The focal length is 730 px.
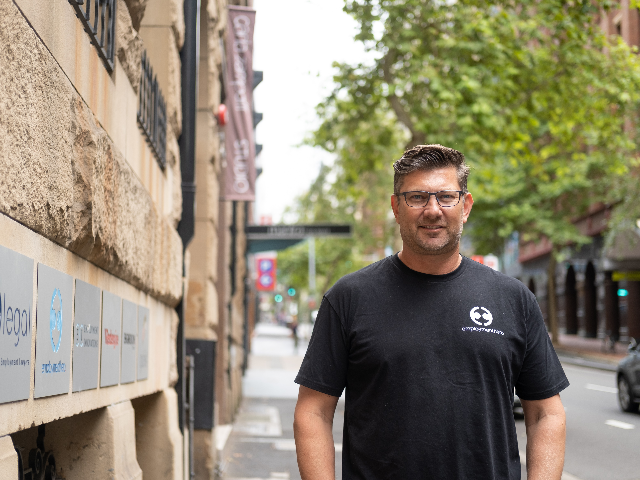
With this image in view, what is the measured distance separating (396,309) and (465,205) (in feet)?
1.65

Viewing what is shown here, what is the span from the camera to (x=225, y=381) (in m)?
11.0

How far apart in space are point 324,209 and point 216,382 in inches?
936

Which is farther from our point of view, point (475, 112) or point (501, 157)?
point (501, 157)

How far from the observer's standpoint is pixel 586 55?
14509mm

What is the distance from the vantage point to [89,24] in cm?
279

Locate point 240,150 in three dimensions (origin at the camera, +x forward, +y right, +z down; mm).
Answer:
(11355, -1237, -1387)

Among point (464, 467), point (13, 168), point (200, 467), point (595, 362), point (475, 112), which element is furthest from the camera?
point (595, 362)

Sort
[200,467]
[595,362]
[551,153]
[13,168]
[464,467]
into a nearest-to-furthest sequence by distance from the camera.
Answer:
[13,168], [464,467], [200,467], [551,153], [595,362]

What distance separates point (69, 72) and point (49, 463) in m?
1.62

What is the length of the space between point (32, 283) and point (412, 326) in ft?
4.16

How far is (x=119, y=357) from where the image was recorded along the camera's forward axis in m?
3.44

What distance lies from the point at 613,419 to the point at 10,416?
13.2 m

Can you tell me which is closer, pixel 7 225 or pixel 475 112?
pixel 7 225

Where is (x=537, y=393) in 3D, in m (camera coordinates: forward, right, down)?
(2.67, 0.80, 0.56)

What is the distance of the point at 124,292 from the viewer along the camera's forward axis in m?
3.57

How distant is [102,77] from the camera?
9.88ft

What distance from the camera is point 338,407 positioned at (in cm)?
1608

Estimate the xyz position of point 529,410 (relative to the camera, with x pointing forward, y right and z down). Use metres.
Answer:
(2.71, 0.78, 0.63)

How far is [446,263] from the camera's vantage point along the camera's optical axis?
2.72 metres

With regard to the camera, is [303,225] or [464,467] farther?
[303,225]

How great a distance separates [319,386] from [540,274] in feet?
158

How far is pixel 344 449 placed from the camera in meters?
2.72
